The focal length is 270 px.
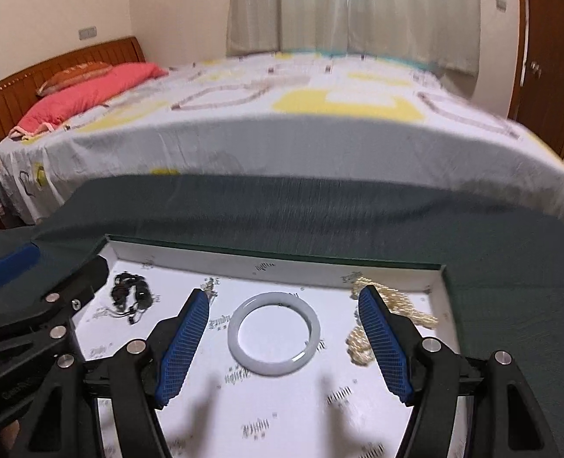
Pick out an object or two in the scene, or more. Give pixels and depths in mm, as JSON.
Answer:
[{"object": "bed", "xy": [324, 121], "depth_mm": 365}]

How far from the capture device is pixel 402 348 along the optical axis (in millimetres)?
73

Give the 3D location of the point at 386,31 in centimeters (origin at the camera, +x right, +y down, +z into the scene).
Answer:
(62.0, -117.4, 117.4)

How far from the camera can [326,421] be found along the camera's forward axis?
139 millimetres

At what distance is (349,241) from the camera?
28.4cm

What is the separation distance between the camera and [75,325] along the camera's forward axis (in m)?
0.19

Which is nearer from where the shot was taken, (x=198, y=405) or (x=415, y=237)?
(x=198, y=405)

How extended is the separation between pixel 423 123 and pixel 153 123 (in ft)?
1.58

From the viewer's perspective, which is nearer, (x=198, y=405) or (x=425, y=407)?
(x=425, y=407)

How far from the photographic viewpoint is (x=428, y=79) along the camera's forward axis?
3.116ft

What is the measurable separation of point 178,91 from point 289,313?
803 millimetres

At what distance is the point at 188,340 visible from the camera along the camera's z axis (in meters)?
0.09

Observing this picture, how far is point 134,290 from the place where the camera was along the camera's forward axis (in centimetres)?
22.8

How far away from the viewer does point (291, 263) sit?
0.21 meters

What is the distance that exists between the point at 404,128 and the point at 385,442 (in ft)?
1.22

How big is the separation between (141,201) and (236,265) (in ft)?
0.80

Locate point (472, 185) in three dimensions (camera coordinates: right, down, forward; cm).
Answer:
(29.9, -6.8, 33.9)

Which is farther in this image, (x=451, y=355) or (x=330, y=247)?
(x=330, y=247)
